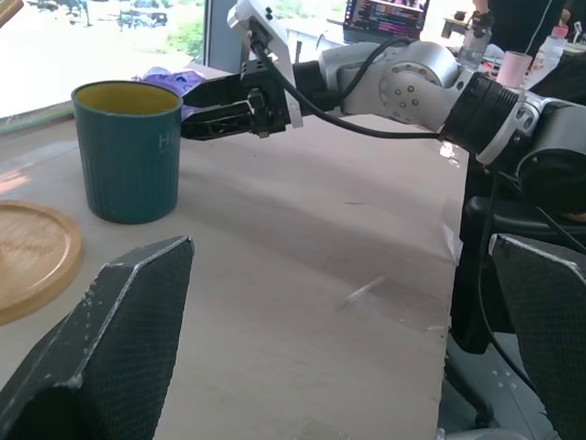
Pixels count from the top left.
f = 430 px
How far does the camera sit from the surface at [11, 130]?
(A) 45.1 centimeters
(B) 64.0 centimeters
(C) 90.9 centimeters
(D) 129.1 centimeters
A
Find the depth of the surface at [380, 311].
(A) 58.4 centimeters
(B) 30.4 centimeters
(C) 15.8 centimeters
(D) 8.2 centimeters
B
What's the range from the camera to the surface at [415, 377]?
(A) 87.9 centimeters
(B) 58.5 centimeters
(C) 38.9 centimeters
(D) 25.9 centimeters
D
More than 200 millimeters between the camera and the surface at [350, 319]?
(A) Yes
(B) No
A
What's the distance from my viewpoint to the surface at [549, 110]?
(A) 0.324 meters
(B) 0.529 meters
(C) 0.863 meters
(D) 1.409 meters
A
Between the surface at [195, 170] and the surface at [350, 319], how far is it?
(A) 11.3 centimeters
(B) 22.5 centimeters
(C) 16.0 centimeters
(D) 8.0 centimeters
B
